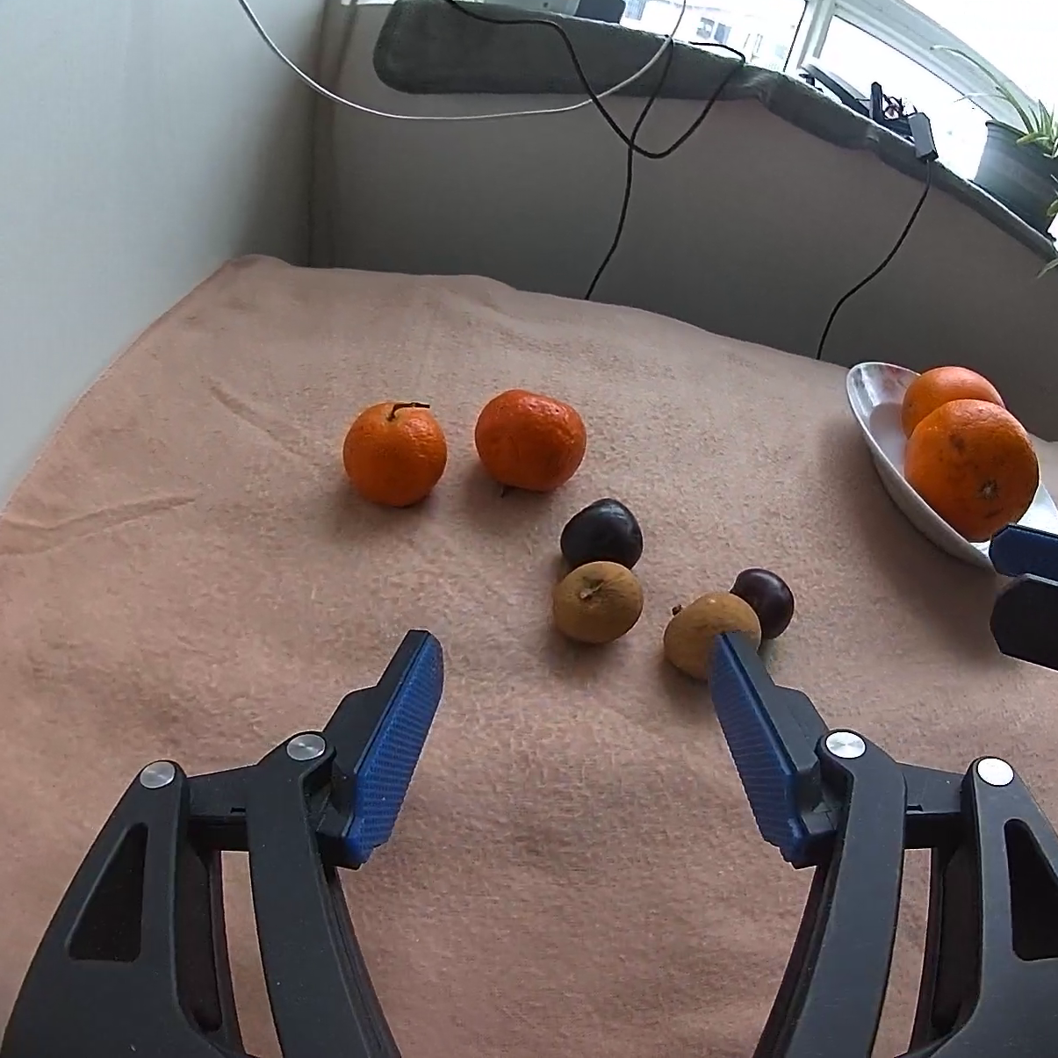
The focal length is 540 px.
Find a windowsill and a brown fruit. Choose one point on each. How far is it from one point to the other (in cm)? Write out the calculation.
Windowsill: pixel (433, 49), depth ≈ 29.4 cm
Brown fruit: pixel (691, 636), depth ≈ 15.3 cm
Difference in the image plane ≈ 41.0 cm
Depth difference = 29.4 - 15.3 = 14.1 cm
Straight-line distance = √(difference in the image plane² + depth difference²) = √(41.0² + 14.1²) = 43.4 cm
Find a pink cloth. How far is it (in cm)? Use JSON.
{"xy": [183, 588], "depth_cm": 13.6}
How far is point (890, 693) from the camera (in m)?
0.168
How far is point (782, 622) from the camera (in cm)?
16.7
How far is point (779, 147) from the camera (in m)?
0.357
